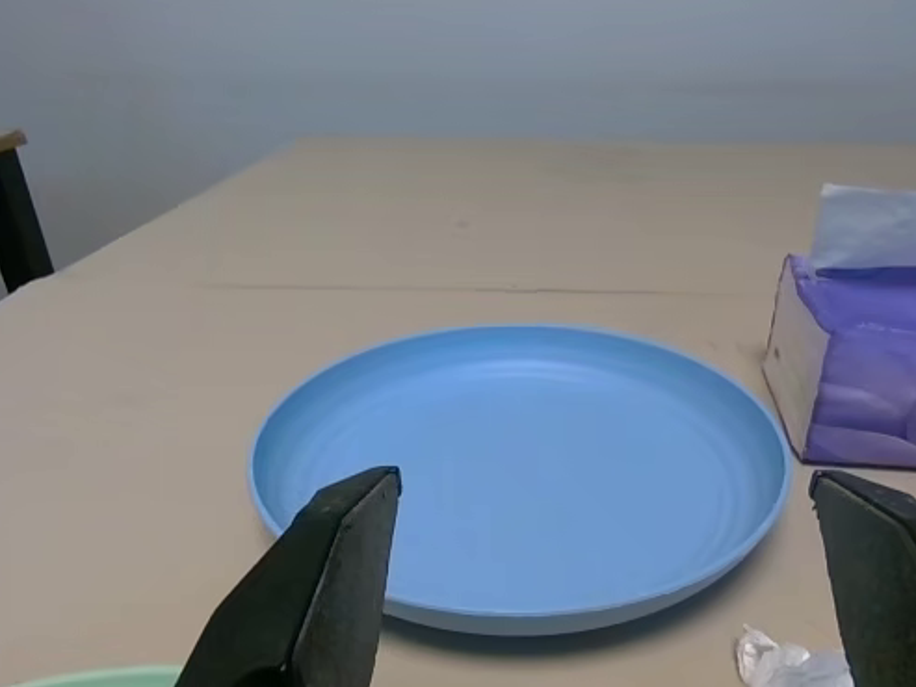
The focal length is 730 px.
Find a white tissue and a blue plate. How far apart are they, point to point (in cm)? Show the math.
White tissue: at (868, 229), depth: about 27.5 cm
Blue plate: at (588, 472), depth: about 27.5 cm
Offset in the image plane: about 14.1 cm
Depth offset = 27.5 - 27.5 = 0.0 cm
Straight-line distance = sqrt(offset in the image plane^2 + depth offset^2) = sqrt(14.1^2 + 0.0^2) = 14.1 cm
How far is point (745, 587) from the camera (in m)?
0.230
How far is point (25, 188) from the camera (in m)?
1.077
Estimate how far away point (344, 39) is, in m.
1.256
